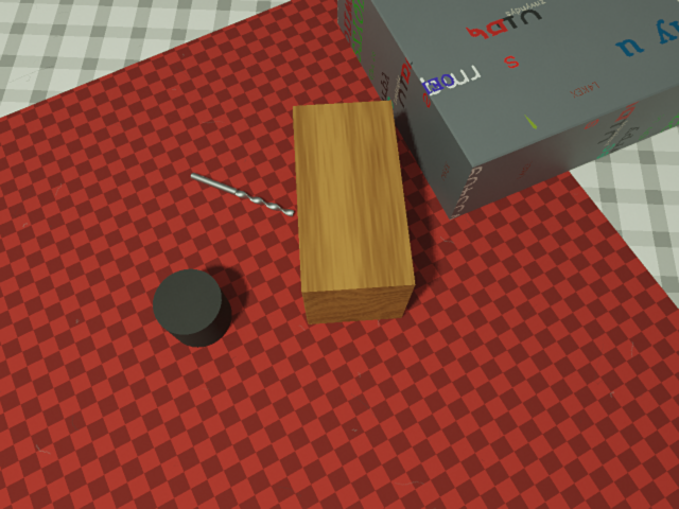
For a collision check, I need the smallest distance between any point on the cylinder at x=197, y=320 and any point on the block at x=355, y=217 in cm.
3.8 cm
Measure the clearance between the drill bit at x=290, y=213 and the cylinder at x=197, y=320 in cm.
5.2 cm
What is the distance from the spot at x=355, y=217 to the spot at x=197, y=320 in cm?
8.5 cm
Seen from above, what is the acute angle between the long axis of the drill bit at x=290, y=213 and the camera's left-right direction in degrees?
23°
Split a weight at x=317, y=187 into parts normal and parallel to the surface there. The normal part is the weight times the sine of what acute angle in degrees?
90°
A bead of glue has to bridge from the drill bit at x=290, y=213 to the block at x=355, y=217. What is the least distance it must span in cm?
0.4 cm
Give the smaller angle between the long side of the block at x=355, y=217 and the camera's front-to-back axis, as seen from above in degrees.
5°
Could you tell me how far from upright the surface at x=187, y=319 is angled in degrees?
90°
